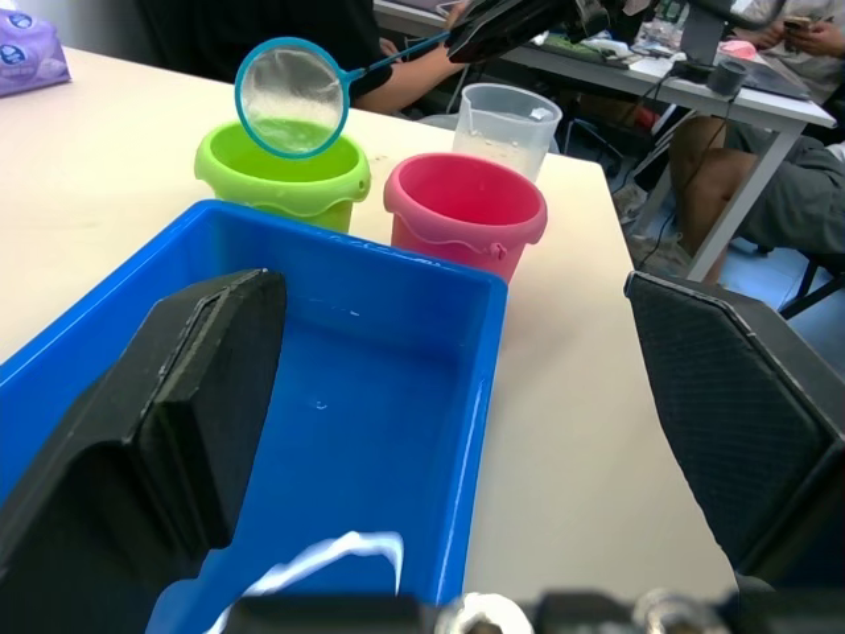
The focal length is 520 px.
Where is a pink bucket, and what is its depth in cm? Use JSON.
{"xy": [473, 198], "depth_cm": 39.5}
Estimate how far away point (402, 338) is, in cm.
32.8
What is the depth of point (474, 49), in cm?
37.4
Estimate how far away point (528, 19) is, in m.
0.344
